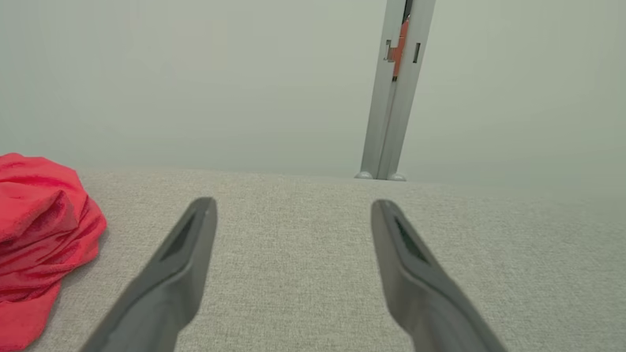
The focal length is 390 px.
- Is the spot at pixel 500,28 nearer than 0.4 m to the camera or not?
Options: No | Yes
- No
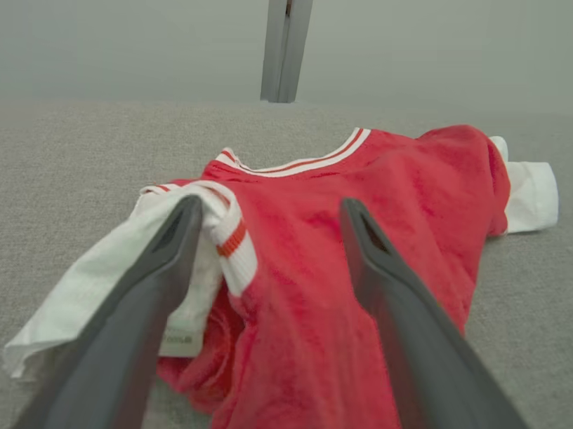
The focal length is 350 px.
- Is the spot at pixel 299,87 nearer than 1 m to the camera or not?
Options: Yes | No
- Yes
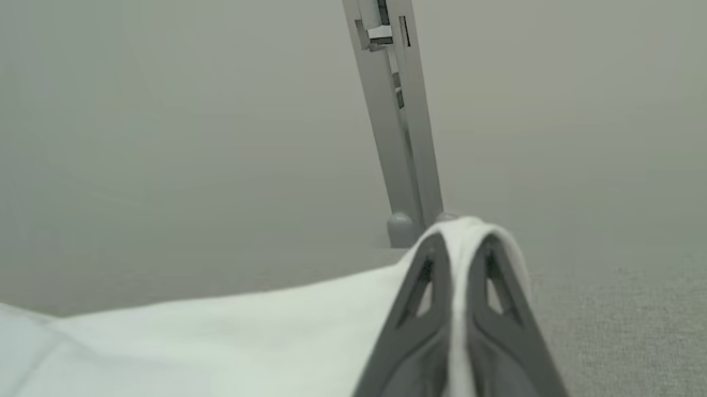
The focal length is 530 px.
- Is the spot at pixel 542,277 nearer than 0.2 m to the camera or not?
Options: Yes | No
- No
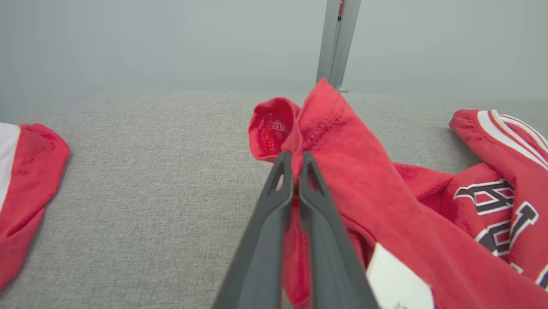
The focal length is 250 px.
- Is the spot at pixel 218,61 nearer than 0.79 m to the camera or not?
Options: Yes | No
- Yes
